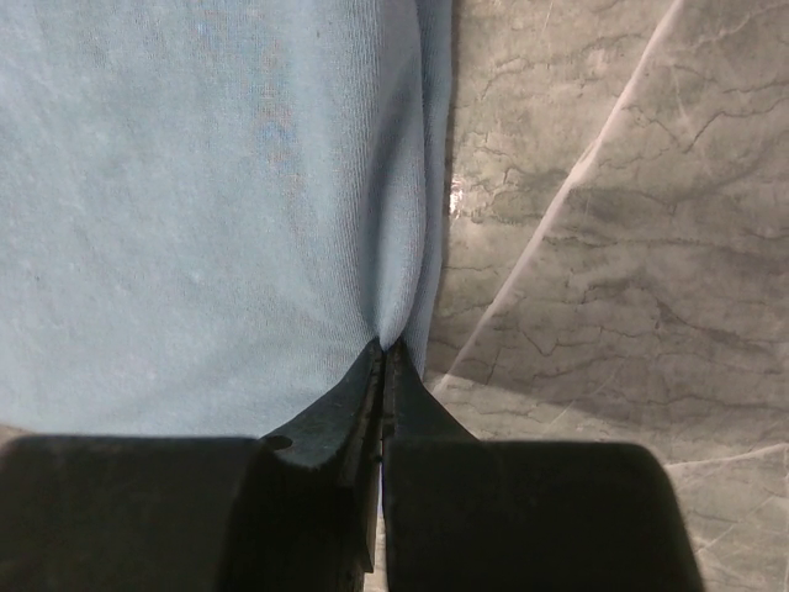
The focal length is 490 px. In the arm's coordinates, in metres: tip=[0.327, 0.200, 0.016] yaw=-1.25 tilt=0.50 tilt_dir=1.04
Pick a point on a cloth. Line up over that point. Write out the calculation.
Cloth: at (223, 165)
Going straight down, the gripper lands at: (387, 353)
Gap right in the picture ~ -0.047 m
Gap up in the picture ~ 0.055 m
Picture right, in the arm's axes = (cos(yaw), sin(yaw)) = (cos(-1.25), sin(-1.25)) = (0.315, -0.949)
Picture up, in the arm's axes = (-sin(yaw), cos(yaw)) = (0.949, 0.315)
Move = gap right * picture right + gap up * picture up = -0.047 * (0.315, -0.949) + 0.055 * (0.949, 0.315) = (0.037, 0.062) m
Goal = tip + move = (0.327, 0.200) + (0.037, 0.062) = (0.364, 0.262) m
Length of the move = sqrt(0.037**2 + 0.062**2) = 0.072 m
Lined up to begin with (within 0.02 m)? 0.072 >= 0.02, so no
